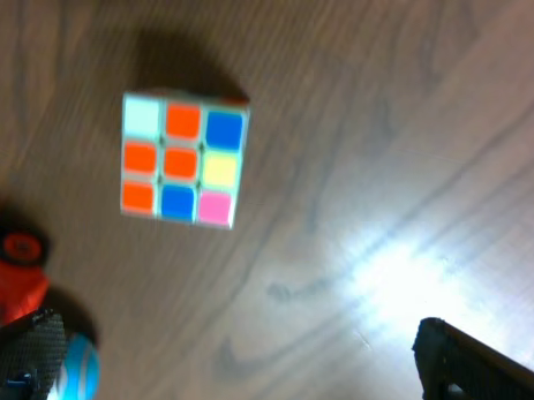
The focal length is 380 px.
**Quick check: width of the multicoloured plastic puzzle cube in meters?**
0.055

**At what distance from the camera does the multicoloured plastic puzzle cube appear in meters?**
0.166

